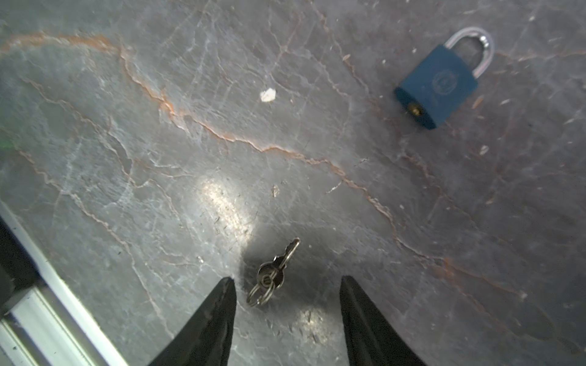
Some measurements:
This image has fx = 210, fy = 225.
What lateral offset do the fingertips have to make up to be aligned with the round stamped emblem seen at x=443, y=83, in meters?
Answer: 0.068 meters to the right
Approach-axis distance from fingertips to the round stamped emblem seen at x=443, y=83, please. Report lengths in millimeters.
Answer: 33 millimeters
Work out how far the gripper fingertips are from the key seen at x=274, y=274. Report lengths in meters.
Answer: 0.014 meters
